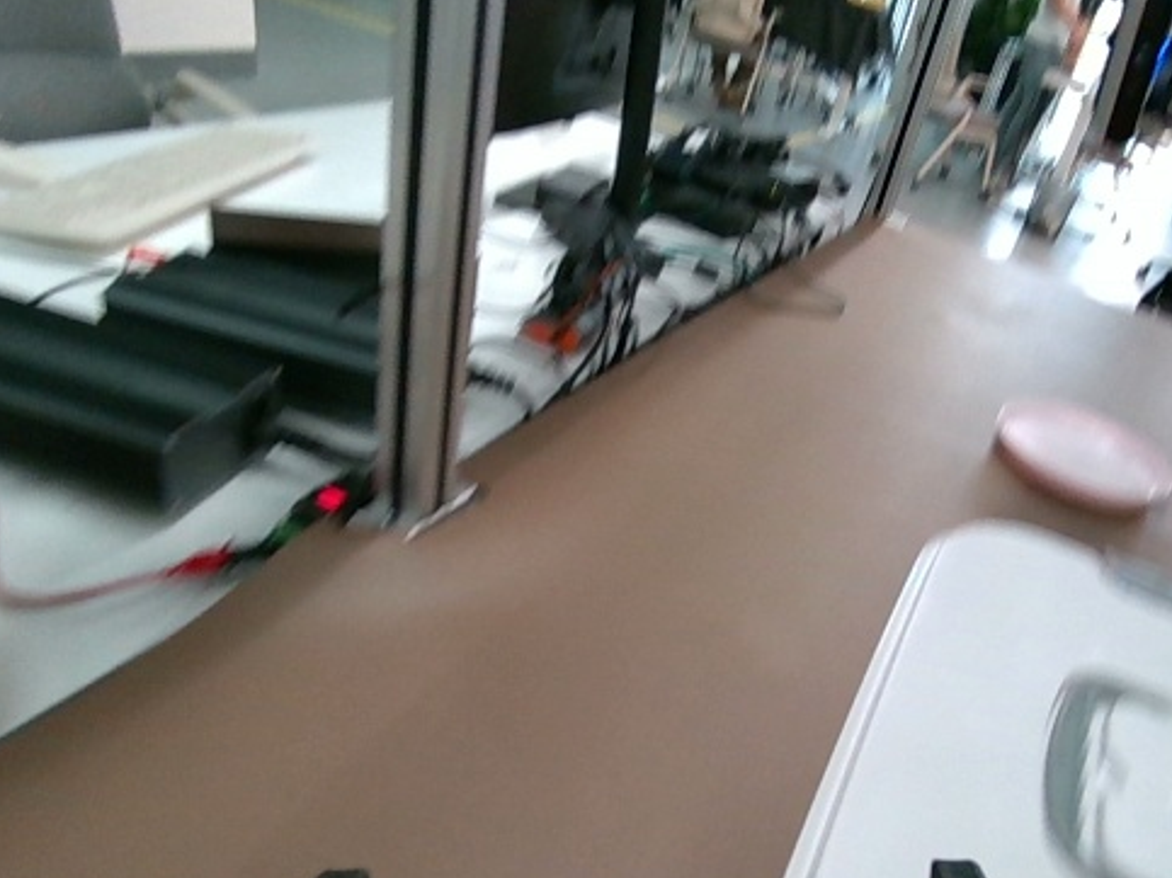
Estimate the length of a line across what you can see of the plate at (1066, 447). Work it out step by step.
Actual size ≈ 17.8 cm
Edges: (999, 423), (1170, 492)
Size in pixels = √((1170 − 999)² + (492 − 423)²) = 184 px
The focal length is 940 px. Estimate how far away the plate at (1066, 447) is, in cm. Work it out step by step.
Distance from the camera = focal length × actual size ÷ size in pixels = 940 × 17.8 ÷ 184 = 90.9 cm
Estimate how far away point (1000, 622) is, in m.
0.43
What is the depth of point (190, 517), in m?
0.58
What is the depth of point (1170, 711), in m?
0.40
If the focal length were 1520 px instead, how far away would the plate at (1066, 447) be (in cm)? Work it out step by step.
Distance from the camera = focal length × actual size ÷ size in pixels = 1520 × 17.8 ÷ 184 = 147.0 cm
